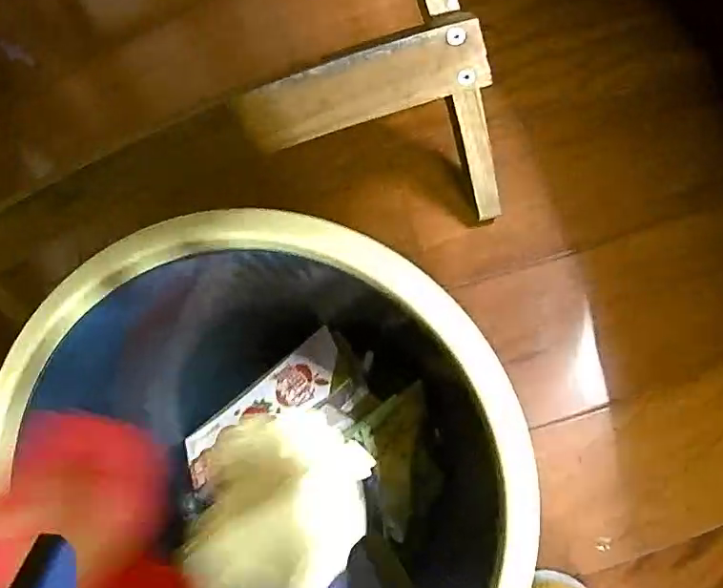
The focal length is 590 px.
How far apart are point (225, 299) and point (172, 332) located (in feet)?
0.12

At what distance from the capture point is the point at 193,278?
263 millimetres

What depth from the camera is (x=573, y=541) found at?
1.320ft

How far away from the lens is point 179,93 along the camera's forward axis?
53.9 cm

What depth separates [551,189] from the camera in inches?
18.00

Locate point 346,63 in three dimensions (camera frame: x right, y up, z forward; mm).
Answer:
(-3, 133, 326)

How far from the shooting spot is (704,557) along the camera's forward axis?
0.38m

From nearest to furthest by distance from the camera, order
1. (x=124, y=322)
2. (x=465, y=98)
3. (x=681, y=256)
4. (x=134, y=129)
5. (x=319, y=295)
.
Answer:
1. (x=124, y=322)
2. (x=319, y=295)
3. (x=465, y=98)
4. (x=681, y=256)
5. (x=134, y=129)

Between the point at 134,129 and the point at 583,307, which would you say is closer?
the point at 583,307

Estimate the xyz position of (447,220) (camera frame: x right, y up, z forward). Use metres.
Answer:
(0.069, 0.058, 0.465)

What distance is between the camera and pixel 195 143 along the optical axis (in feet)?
1.12

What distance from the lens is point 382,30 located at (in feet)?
1.69

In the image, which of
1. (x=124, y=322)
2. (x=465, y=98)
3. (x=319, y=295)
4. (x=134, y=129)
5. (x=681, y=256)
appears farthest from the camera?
(x=134, y=129)

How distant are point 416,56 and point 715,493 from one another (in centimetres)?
38.1

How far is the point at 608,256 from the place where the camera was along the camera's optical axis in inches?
17.35

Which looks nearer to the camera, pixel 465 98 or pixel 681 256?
pixel 465 98

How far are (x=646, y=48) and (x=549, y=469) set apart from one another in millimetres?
380

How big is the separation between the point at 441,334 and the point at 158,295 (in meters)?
0.13

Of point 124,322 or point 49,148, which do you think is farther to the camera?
point 49,148

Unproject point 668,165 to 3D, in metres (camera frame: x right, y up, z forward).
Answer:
(0.264, 0.115, 0.446)

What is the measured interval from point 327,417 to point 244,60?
1.193 ft

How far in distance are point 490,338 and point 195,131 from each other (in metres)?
0.26

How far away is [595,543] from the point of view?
0.40m
